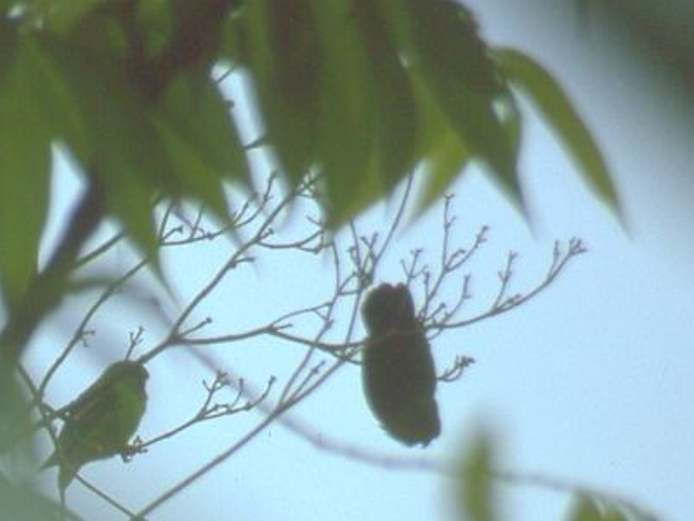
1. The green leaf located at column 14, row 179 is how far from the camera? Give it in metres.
1.45
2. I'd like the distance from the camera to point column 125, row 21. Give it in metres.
1.51
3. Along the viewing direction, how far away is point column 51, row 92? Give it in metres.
1.48
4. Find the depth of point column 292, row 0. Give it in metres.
1.44
